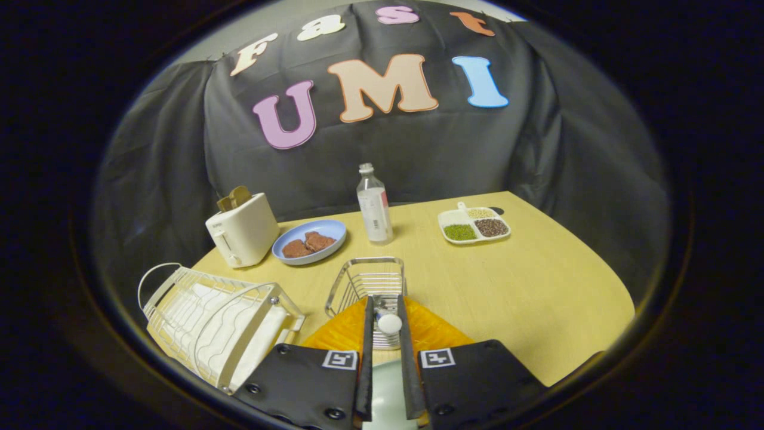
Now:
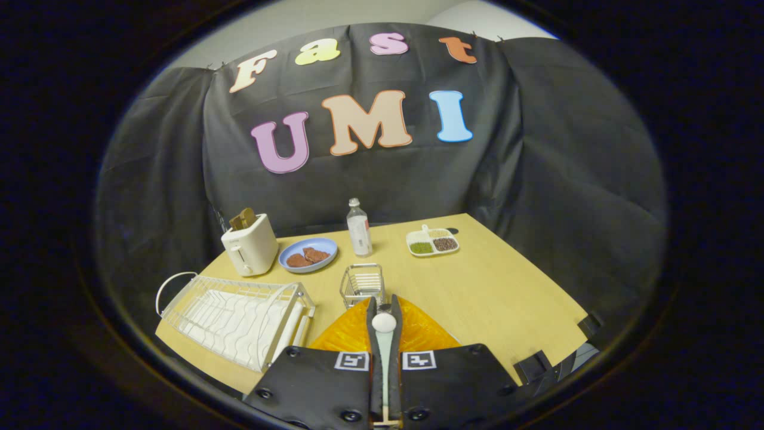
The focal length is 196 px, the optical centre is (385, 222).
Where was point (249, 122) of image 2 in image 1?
[251, 99]
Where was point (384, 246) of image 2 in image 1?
[408, 229]
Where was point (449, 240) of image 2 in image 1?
[497, 223]
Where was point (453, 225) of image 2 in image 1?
[496, 204]
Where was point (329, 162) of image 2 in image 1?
[340, 132]
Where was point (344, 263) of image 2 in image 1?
[353, 252]
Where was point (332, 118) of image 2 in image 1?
[340, 83]
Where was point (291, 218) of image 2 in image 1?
[300, 199]
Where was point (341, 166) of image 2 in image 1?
[355, 136]
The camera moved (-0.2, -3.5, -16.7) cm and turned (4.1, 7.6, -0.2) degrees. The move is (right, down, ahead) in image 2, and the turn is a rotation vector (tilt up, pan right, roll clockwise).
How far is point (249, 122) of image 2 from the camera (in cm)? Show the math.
Same point in image 1: (251, 99)
Lens distortion: too large to triangulate
Depth ≈ 67.7 cm
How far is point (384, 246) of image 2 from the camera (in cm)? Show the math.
Same point in image 1: (408, 229)
Lens distortion: small
With the camera's turn undone = (408, 229) rotated by (-4.1, -7.6, 0.2) degrees = (382, 243)
Shift in y = 243 - 246 = -3 px, too small to triangulate
Depth ≈ 65.7 cm
